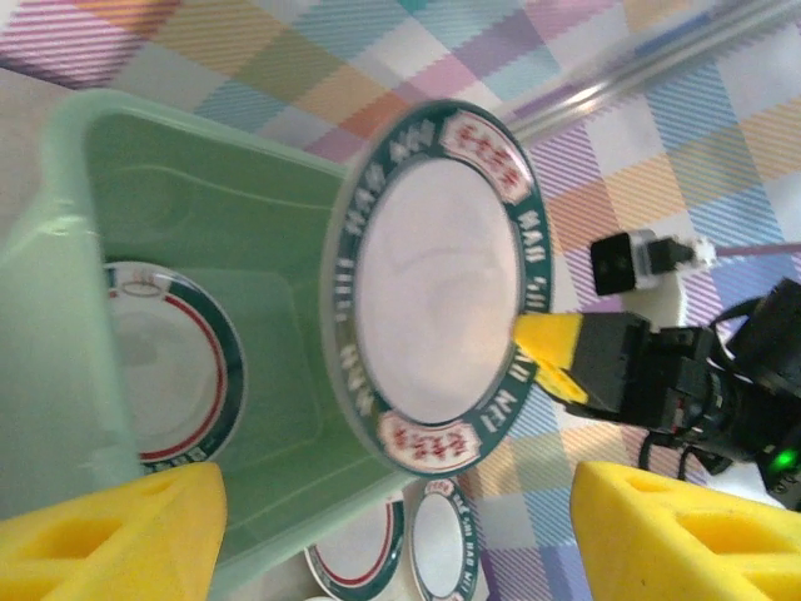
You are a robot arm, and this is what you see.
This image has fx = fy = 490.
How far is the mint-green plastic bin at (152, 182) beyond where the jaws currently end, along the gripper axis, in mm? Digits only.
254
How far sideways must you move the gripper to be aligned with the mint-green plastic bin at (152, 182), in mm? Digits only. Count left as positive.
158
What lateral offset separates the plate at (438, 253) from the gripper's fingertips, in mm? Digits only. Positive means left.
-23
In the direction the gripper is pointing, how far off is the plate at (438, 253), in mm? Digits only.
168
